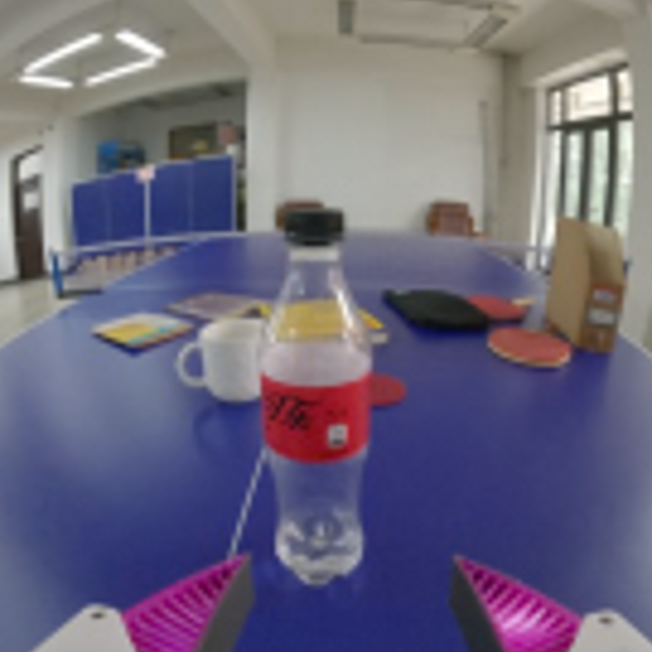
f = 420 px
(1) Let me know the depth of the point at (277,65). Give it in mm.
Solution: 5537mm
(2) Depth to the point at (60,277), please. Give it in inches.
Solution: 47.7in
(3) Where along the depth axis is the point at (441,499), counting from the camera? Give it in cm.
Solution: 34.5cm
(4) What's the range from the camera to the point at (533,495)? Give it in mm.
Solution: 342mm
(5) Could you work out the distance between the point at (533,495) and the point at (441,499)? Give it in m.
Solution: 0.094m
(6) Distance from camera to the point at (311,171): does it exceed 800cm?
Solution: No
